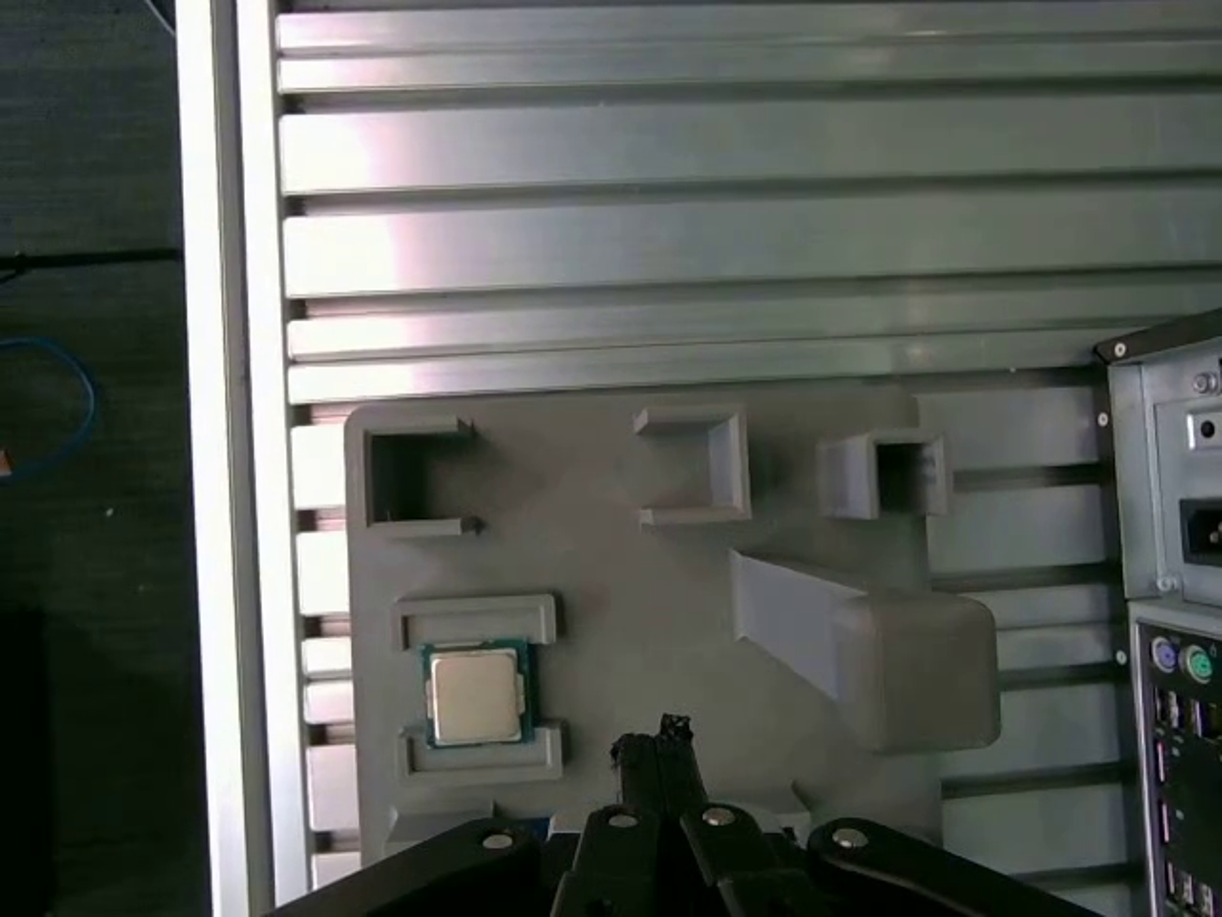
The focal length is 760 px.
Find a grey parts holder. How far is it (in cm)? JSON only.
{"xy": [854, 486], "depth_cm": 26.0}
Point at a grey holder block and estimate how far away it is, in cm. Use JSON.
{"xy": [905, 660], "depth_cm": 14.6}
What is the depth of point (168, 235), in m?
1.139
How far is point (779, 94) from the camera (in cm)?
30.0
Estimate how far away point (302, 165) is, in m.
0.289
